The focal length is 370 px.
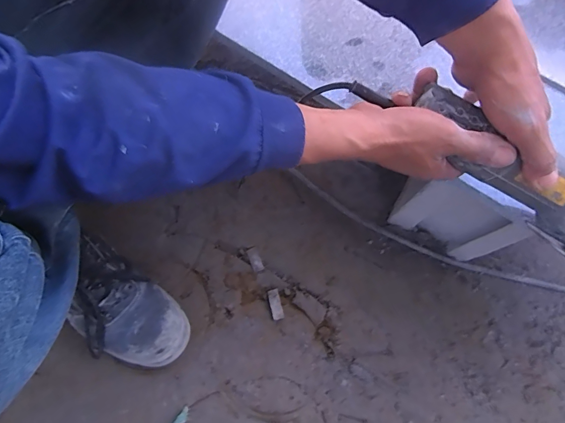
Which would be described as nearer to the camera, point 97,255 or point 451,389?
point 97,255

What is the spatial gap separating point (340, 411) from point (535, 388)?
0.289 metres

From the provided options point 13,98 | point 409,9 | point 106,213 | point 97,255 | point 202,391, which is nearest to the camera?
point 13,98

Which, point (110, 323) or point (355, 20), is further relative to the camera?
point (355, 20)

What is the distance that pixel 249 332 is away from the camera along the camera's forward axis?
0.567 metres

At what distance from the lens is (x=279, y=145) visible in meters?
0.311

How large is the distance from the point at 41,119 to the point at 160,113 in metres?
0.081

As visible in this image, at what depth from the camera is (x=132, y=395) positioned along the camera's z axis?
0.507 m

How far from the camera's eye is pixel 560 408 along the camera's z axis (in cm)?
57.0

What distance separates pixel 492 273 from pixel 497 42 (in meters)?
0.442

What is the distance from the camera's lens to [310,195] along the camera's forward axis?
0.667m

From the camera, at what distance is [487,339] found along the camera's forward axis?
59.5 centimetres

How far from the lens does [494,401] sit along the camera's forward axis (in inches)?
22.34

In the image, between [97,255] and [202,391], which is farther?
[202,391]

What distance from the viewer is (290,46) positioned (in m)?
0.510

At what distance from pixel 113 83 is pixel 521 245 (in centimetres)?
68.4

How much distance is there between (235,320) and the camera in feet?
1.869

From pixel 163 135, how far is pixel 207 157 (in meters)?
0.039

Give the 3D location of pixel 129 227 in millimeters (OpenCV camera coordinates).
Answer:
(-253, 26, 597)

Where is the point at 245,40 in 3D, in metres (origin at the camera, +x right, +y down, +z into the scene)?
(-0.052, -0.233, 0.506)

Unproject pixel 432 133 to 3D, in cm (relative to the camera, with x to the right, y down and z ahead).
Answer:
(12.9, -6.7, 33.3)

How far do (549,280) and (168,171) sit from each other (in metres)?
0.661

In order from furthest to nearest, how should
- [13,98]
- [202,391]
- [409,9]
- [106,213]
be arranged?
[106,213] > [202,391] > [409,9] > [13,98]
